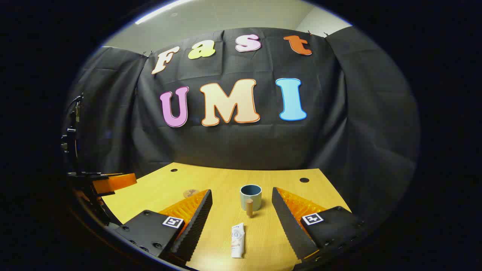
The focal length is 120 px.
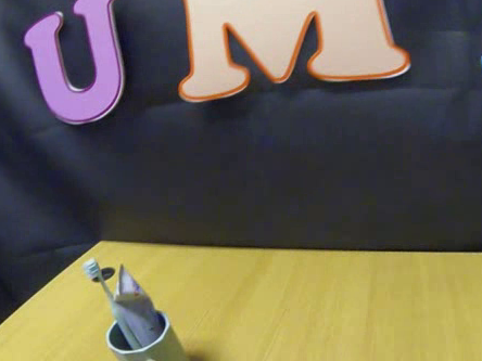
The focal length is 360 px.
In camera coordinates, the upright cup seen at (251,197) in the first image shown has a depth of 34.5 centimetres.
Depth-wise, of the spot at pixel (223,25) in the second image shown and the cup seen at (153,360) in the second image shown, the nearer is the cup seen at (153,360) in the second image shown.
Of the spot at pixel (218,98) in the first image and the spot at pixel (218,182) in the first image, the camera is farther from the spot at pixel (218,98) in the first image.
